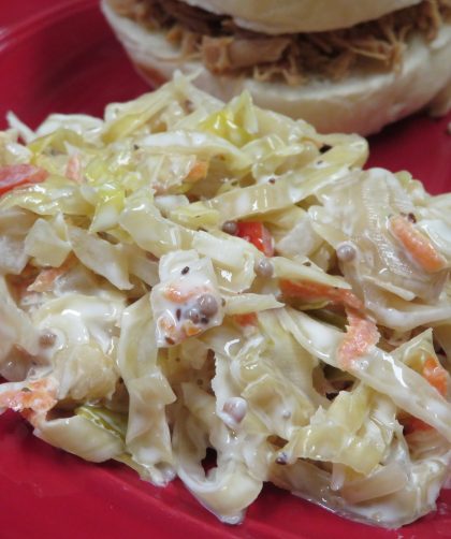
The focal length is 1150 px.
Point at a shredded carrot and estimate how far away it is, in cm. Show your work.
Location: (320, 293)
Opposite edges: (279, 285), (362, 303)
Apparent size = sqrt((362 - 279)**2 + (303 - 285)**2) = 85 px
True size ~ 1.3 cm
Distance from the camera = focal length * true size / apparent size = 1150 * 1.3 / 85 = 17.6 cm
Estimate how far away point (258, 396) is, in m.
0.17
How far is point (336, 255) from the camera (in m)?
0.18
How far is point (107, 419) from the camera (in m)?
0.17
